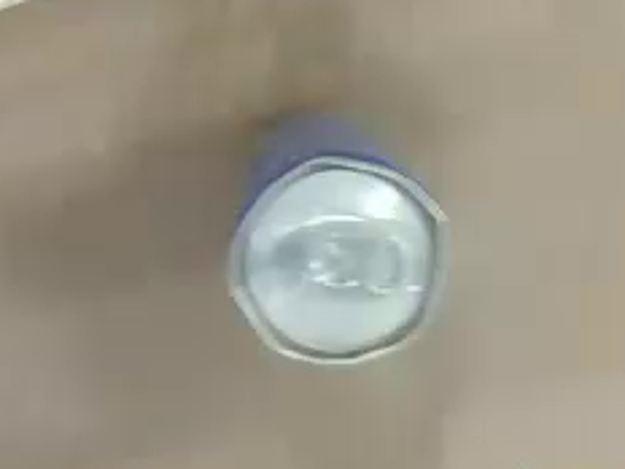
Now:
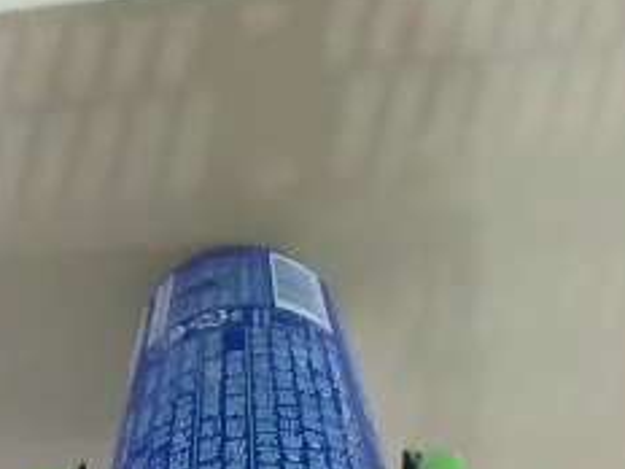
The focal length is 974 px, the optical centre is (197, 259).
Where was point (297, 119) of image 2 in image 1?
[327, 37]
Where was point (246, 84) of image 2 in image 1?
[289, 18]
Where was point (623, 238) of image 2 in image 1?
[569, 88]
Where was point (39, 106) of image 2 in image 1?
[156, 51]
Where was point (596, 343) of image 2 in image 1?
[567, 168]
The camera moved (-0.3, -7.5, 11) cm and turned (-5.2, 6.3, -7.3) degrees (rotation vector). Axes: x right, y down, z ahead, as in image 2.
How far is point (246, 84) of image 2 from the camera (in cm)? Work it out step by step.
Same point in image 1: (289, 18)
Lens distortion: small
Without the rotation = (289, 18) rotated by (5.2, -6.3, 7.3) degrees = (219, -69)
Shift in y = -69 - 84 = -153 px
Pixels from centre = -69 - 259 = -328 px
Depth = (focal length * move down - pixels from centre * move ahead) / shift = (974 * (-7.5) - (-328) * 11) / (-153) = (-7305 - (-3608)) / (-153) = -3697 / (-153) = 24.2 cm
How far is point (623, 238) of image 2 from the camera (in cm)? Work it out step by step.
Same point in image 1: (569, 88)
Lens distortion: too large to triangulate
Depth: about 24.4 cm
